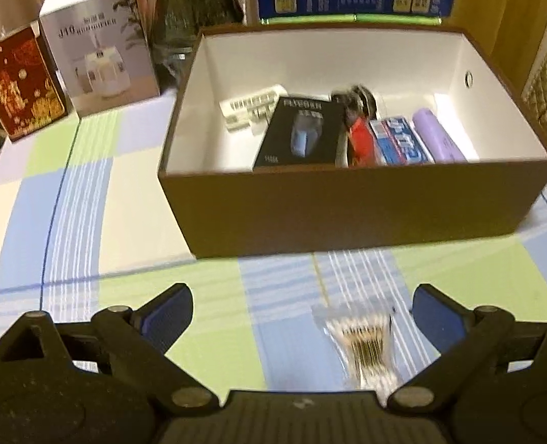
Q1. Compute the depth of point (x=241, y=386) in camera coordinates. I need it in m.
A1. Approx. 0.287 metres.

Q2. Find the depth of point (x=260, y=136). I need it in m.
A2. Approx. 0.454 metres.

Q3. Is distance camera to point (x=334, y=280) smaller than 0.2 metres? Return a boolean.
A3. False

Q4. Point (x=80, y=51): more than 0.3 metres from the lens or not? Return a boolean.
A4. True

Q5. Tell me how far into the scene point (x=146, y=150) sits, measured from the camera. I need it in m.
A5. Approx. 0.452 metres.

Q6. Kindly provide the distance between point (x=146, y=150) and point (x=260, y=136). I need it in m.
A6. Approx. 0.145 metres.

